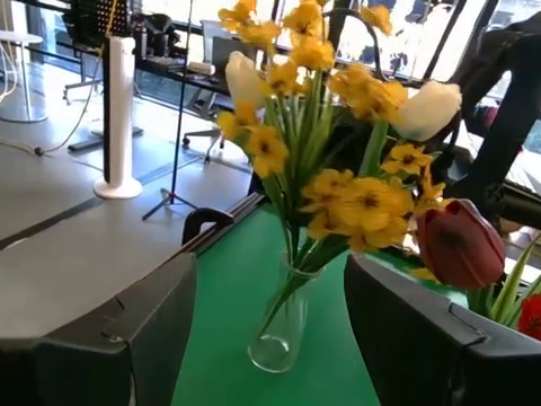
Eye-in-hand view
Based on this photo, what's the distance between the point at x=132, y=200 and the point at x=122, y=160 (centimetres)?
roughly 27 centimetres
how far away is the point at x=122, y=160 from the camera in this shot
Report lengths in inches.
That's 92 inches.
